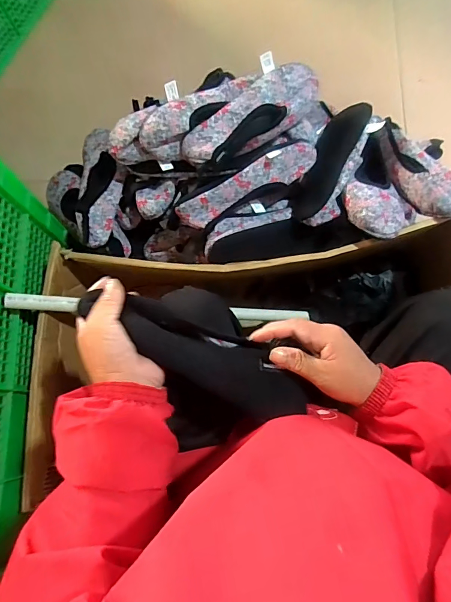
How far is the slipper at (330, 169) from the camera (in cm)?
69.6
